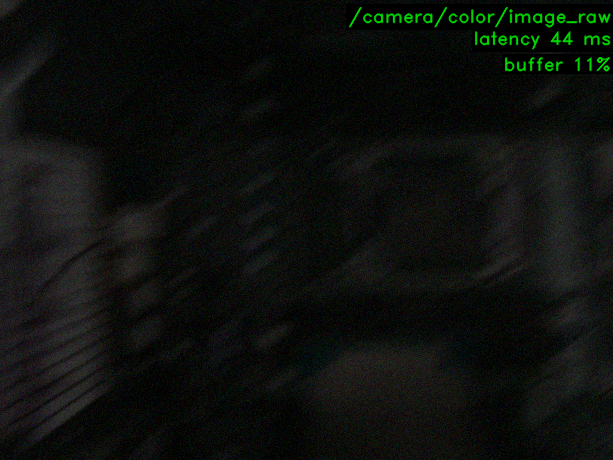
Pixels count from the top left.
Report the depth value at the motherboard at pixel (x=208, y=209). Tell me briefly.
The depth is 32.1 centimeters.
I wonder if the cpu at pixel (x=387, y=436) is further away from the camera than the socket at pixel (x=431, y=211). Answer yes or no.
no
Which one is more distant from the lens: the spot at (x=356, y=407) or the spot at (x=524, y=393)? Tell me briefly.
It's the spot at (x=524, y=393).
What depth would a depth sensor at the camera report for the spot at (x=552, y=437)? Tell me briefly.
Looks like 31.1 centimeters.
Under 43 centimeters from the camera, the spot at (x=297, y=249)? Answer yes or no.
yes
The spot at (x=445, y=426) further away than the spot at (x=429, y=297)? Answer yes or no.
no
